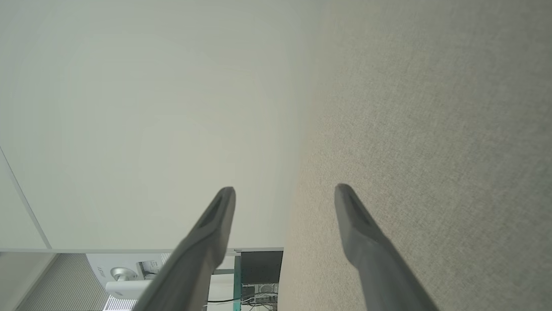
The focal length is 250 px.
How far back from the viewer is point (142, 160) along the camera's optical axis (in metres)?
0.853

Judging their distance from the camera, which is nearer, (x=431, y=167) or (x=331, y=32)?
(x=431, y=167)

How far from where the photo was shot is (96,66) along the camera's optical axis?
2.318 feet

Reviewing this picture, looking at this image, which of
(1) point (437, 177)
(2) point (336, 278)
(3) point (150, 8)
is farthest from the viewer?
(3) point (150, 8)

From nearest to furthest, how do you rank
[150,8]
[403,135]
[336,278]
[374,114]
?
[403,135], [374,114], [336,278], [150,8]

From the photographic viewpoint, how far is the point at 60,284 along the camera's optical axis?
238.9 cm

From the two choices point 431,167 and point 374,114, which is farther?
point 374,114

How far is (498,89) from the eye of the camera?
12.6 centimetres

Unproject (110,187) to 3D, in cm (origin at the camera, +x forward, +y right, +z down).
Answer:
(89.0, -58.9, 11.3)

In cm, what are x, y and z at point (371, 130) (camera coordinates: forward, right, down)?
(23.2, 8.9, -2.3)

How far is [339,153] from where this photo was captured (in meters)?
0.292

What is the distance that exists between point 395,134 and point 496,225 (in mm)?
94

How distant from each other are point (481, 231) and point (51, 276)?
138.95 inches

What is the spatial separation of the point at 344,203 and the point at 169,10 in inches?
29.56

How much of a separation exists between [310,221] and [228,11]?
0.592 metres

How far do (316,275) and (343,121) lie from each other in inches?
8.52

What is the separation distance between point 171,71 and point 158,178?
378mm

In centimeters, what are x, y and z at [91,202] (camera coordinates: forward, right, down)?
(91.3, -67.8, 17.4)

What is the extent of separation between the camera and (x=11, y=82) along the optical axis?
703 mm

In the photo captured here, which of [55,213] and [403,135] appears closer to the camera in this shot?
[403,135]

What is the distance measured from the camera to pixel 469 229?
0.455 ft

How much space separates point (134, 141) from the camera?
82.0 centimetres

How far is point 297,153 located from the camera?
897mm
